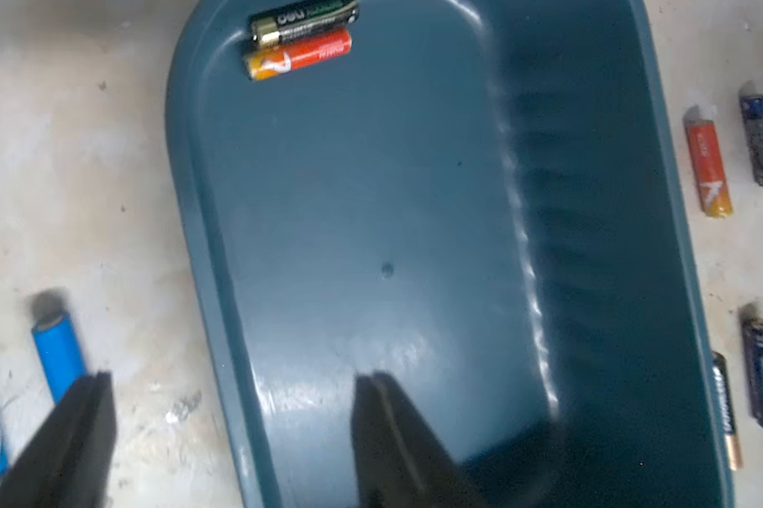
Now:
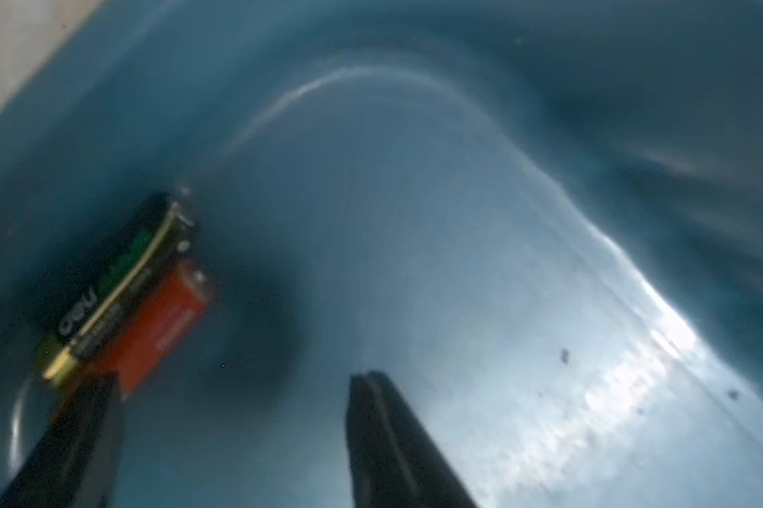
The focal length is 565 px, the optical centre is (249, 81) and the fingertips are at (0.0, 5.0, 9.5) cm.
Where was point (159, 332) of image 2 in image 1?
[323, 48]
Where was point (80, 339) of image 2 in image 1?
[287, 31]
